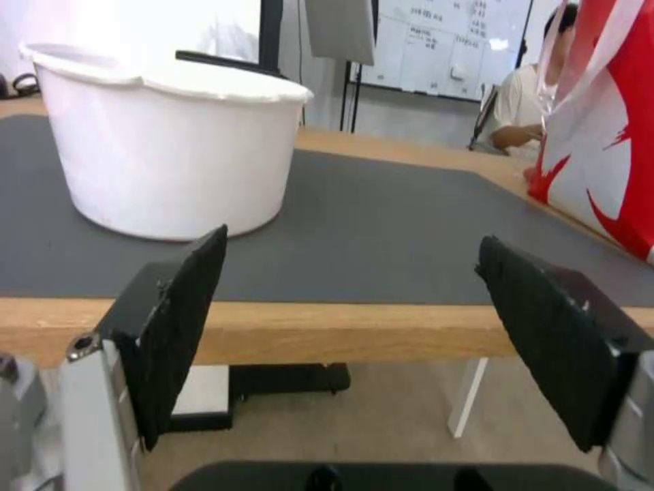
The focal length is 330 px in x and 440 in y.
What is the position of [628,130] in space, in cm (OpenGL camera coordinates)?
(35.5, 10.2, -38.6)

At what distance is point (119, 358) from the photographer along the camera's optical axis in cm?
7.7

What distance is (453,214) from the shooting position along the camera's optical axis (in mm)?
446

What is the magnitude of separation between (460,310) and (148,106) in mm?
260

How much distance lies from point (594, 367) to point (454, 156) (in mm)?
793

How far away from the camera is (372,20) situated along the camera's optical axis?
5.510 feet

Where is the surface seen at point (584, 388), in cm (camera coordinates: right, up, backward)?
(6.4, -2.7, -8.2)

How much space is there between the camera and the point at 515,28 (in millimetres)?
2958

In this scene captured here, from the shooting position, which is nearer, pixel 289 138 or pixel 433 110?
pixel 289 138

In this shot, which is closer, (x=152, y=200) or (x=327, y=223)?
(x=152, y=200)

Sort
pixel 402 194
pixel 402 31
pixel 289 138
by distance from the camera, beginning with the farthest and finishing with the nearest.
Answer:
pixel 402 31, pixel 402 194, pixel 289 138

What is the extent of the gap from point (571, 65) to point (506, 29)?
3.111 meters

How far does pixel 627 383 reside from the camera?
74mm

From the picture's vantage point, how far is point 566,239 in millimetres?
431

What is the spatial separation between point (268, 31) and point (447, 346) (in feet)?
2.685

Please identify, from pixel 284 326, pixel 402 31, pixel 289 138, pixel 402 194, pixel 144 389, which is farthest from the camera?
pixel 402 31

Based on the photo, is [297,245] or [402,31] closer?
[297,245]

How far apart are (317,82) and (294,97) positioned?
9.503 ft

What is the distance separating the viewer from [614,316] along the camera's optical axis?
0.082 meters

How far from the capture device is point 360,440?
113.8cm

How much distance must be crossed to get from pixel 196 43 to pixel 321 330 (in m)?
0.703

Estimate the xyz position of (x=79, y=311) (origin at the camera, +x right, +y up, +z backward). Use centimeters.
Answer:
(-15.6, -3.1, -20.6)

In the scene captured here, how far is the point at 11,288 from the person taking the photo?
0.680 ft
